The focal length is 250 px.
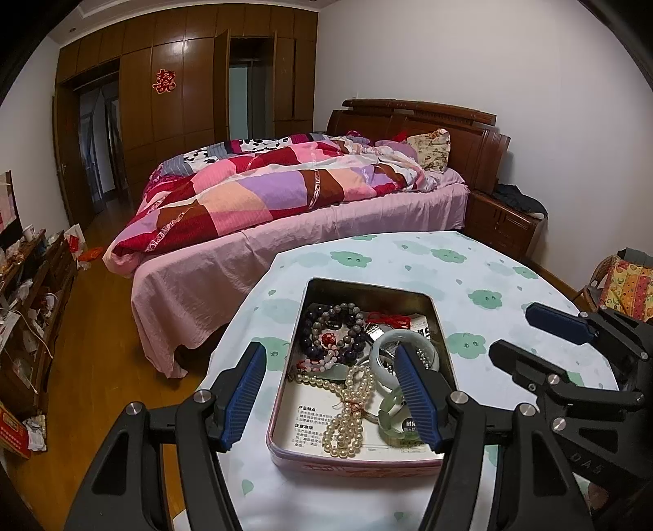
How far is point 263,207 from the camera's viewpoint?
83.0 cm

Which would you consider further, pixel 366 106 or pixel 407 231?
pixel 366 106

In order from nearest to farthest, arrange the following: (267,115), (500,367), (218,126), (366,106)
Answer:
(500,367)
(366,106)
(218,126)
(267,115)

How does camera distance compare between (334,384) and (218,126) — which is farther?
(218,126)

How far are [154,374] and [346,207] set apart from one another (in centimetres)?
108.0

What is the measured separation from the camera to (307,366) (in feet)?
0.731

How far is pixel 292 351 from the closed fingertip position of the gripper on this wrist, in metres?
0.093

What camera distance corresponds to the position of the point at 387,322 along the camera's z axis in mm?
292

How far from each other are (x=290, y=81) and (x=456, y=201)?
273.8cm

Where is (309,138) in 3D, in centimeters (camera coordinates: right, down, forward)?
(-18.2, -132.7, 205.1)

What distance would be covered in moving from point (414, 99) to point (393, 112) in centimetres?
25.8

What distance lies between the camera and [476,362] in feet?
0.826

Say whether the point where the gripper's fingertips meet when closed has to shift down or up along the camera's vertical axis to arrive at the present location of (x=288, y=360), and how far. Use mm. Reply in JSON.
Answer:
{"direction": "down", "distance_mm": 29}

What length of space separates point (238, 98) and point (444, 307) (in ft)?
13.347

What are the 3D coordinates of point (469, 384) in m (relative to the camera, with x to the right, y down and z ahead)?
(0.153, 0.112, 0.227)

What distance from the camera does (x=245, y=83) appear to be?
2764 millimetres

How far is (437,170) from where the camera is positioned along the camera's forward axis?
1490 millimetres

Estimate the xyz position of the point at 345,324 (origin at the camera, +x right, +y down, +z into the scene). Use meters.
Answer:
(0.019, 0.049, 0.293)

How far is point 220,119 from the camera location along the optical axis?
230.5 centimetres

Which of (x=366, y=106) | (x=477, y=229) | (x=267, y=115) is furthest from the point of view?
(x=267, y=115)

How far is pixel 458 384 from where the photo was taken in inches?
9.06

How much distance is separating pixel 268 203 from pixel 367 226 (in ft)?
1.423

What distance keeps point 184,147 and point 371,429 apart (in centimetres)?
324.5

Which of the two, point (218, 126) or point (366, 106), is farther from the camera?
point (218, 126)

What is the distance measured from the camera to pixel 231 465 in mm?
149

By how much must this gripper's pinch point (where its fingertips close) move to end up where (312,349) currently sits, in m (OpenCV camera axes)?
(-0.016, 0.032, 0.112)

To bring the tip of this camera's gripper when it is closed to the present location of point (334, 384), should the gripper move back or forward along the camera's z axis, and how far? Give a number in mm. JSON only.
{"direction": "forward", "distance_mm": 88}
